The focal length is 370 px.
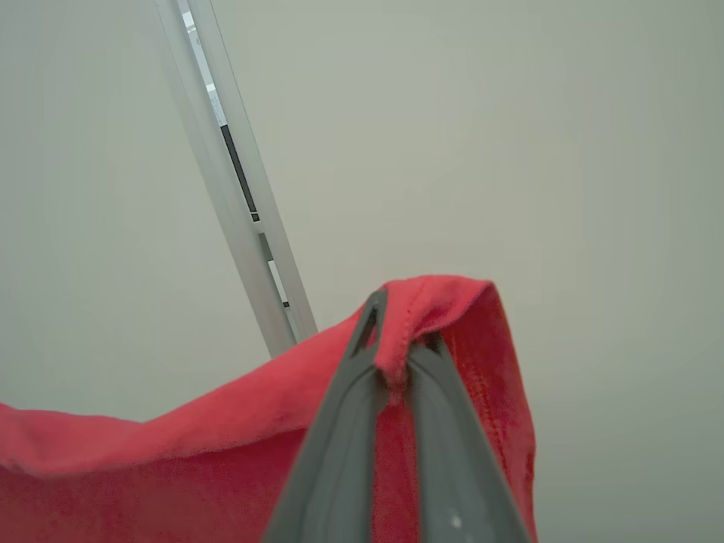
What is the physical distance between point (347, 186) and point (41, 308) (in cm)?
54.5

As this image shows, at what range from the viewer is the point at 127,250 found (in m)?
0.551

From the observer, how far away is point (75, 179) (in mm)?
546

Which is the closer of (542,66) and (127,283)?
(542,66)

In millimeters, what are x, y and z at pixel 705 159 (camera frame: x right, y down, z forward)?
(374, -122, 376)

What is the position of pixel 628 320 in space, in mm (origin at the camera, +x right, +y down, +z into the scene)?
(315, 59, 420)

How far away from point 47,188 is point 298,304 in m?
0.416

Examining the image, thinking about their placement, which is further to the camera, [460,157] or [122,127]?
[122,127]

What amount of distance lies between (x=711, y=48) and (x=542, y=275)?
0.966 feet

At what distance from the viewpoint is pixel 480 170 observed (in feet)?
1.404

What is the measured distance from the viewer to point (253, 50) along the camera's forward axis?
18.07 inches

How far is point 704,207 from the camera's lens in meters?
0.382

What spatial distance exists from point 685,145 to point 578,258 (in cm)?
16.4

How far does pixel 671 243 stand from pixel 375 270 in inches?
13.40

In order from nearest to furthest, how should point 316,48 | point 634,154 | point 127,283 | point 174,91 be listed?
point 634,154
point 316,48
point 174,91
point 127,283

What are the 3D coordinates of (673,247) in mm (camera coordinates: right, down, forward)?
(351, -27, 394)

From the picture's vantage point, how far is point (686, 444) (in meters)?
0.440

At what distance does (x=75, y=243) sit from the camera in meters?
0.568

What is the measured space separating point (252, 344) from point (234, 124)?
0.300 meters

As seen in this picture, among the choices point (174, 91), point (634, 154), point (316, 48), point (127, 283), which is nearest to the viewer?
point (634, 154)

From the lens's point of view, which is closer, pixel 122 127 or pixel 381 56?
pixel 381 56

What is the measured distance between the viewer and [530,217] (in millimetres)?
422

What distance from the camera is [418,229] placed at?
17.87 inches
